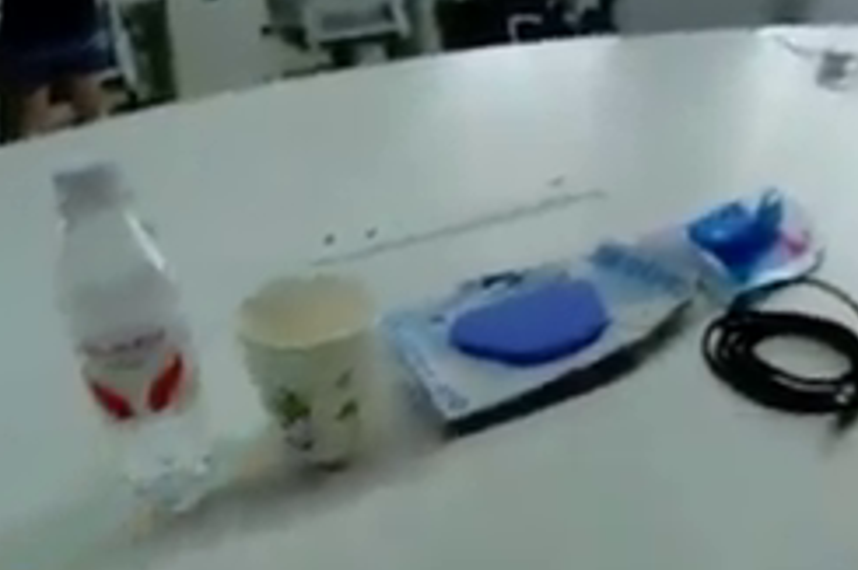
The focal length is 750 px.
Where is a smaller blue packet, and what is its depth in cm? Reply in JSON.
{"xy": [751, 239], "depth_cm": 54.5}
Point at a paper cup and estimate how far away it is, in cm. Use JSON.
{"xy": [309, 358], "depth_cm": 33.0}
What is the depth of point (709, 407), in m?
0.403
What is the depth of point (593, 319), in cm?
46.3
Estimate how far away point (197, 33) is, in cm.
292.1
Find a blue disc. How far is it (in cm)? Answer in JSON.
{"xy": [530, 326], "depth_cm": 46.1}
